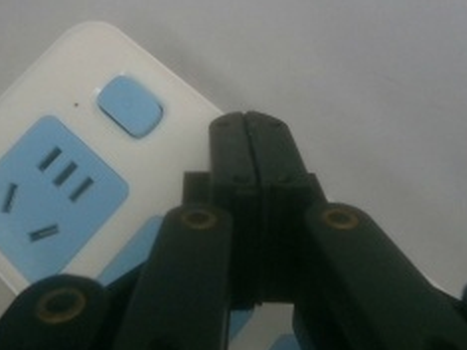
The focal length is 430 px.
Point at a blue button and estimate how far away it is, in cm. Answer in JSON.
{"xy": [128, 104], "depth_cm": 11.8}
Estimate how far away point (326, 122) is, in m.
0.15
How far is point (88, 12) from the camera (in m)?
0.16
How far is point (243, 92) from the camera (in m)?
0.15
